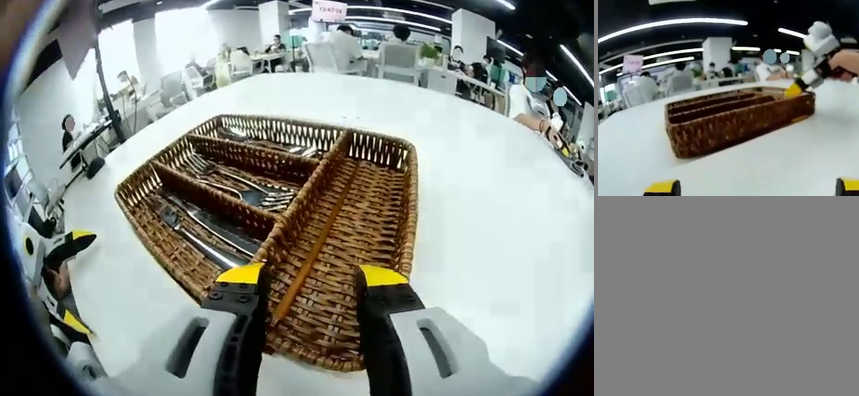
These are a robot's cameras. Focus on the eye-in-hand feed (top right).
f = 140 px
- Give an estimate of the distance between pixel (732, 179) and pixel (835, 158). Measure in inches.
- 5.3 in.
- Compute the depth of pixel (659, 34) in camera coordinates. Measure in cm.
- 401.3 cm.
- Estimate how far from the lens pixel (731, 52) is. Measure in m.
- 4.480 m.
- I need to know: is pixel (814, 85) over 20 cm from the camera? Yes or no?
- Yes.
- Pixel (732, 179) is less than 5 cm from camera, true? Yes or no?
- No.
